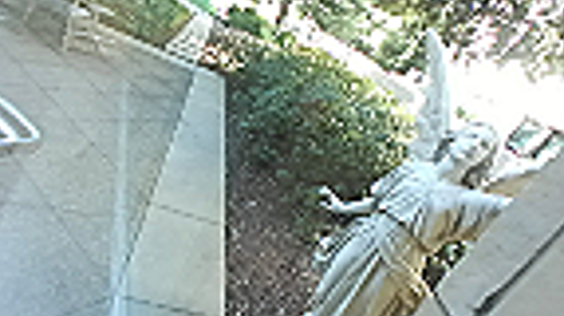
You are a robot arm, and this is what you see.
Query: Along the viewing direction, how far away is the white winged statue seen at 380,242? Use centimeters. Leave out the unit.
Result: 99.4
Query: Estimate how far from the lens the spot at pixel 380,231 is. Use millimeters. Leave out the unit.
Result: 1004
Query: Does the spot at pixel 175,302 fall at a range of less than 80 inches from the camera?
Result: yes
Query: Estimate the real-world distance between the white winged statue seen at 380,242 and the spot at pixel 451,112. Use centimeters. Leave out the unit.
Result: 47.9
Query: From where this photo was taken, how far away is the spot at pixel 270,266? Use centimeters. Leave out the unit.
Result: 193.7
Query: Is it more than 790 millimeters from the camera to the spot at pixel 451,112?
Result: yes
